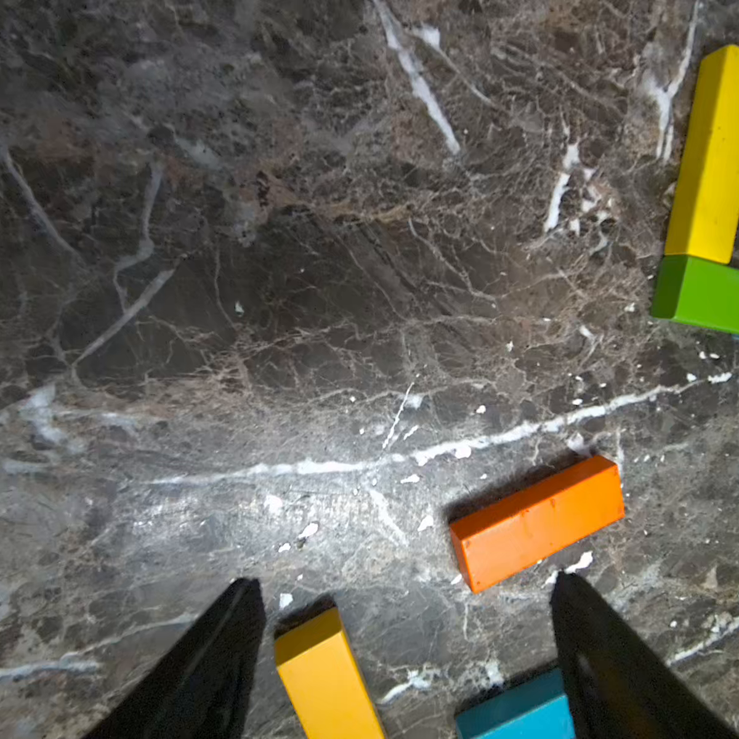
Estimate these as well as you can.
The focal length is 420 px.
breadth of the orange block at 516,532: 0.032 m
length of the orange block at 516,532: 0.090 m
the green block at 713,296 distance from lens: 0.207 m
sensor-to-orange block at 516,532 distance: 0.195 m
